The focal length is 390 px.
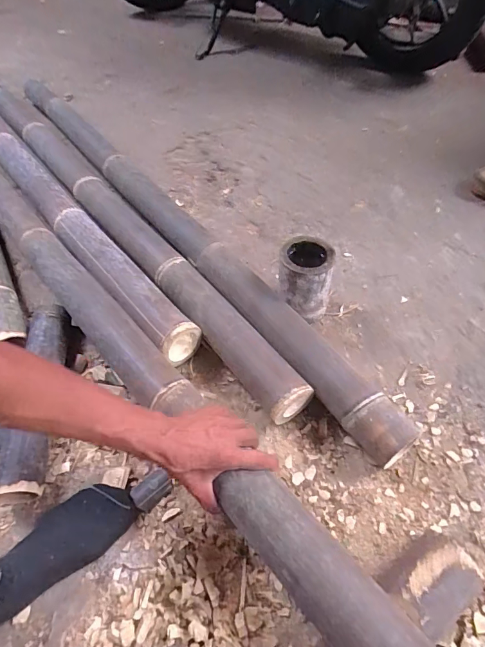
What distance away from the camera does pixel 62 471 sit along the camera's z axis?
628 mm

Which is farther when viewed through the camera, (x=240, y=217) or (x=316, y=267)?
(x=240, y=217)

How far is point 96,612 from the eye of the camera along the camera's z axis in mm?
515

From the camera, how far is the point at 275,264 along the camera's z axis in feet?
2.909

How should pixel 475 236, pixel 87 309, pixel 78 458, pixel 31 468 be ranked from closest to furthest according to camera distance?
1. pixel 31 468
2. pixel 78 458
3. pixel 87 309
4. pixel 475 236

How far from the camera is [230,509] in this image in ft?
1.577

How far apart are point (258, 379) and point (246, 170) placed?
70.0cm

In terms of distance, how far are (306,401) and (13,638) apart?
0.499 meters

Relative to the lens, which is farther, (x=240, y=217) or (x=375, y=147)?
(x=375, y=147)

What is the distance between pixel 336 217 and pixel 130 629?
87.6cm

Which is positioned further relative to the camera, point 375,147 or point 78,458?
point 375,147

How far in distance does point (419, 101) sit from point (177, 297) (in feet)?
3.444

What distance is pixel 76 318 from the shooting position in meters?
0.701

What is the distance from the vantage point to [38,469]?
592 millimetres

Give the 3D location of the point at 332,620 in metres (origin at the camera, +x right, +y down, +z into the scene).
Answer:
(0.093, 0.308, 0.407)

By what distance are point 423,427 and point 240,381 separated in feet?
1.010

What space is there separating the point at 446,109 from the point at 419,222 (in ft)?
1.703

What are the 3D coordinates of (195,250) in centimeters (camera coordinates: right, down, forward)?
(-9.9, -15.5, 83.6)

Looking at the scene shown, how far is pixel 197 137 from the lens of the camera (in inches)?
48.57

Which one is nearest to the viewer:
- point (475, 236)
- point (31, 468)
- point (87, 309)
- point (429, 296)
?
point (31, 468)

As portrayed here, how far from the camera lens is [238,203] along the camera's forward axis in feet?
3.340

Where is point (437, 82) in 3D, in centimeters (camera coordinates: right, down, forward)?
(64.7, -79.8, 130.1)

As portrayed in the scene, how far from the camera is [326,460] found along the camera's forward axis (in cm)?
61.3
